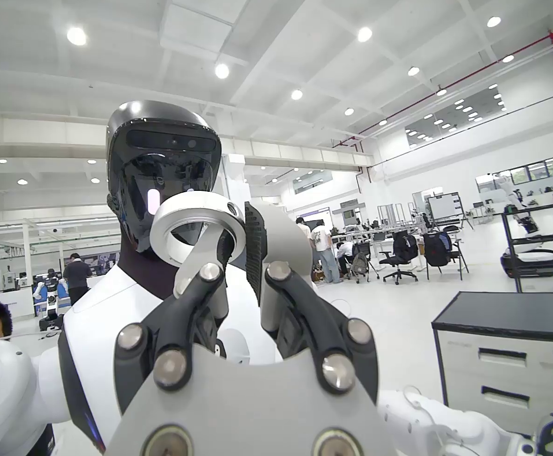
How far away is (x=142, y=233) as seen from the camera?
311 mm

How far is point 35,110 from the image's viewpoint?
3.387m

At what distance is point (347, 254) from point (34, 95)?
6683 millimetres

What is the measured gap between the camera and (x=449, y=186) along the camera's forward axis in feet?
20.578

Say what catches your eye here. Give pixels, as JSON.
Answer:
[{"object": "silver ring", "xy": [189, 205]}]

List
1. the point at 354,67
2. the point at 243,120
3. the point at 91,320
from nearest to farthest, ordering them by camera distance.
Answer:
the point at 91,320 < the point at 354,67 < the point at 243,120

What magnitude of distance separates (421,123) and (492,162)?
215.2cm

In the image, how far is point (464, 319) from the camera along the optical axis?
0.753m

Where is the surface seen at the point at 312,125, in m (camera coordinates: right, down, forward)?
(0.938, -2.852, 6.122)

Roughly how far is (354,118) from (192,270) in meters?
7.327

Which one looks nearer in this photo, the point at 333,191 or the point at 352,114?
the point at 352,114

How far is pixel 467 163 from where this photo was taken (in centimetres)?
599.8

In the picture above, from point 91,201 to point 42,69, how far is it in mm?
3234

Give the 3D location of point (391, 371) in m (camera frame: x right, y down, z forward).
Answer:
(1.004, 1.264, 2.036)

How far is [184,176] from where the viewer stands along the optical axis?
1.022 feet

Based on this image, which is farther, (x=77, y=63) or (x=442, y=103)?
(x=442, y=103)

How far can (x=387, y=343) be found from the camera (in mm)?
2500

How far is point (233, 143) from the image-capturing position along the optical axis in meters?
5.665
